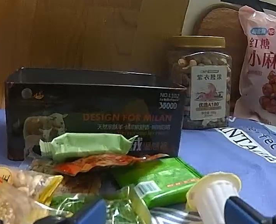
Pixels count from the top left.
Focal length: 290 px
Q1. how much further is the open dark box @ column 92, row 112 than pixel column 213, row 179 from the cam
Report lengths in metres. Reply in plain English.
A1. Compared with pixel column 213, row 179, the open dark box @ column 92, row 112 is farther from the lens by 0.085 meters.

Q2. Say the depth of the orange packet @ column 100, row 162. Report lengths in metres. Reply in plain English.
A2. The orange packet @ column 100, row 162 is at a depth of 0.231 meters.

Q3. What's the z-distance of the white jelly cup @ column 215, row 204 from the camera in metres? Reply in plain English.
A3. The depth at the white jelly cup @ column 215, row 204 is 0.206 meters.

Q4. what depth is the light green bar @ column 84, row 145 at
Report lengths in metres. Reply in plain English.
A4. From the lens, the light green bar @ column 84, row 145 is about 0.261 meters away.

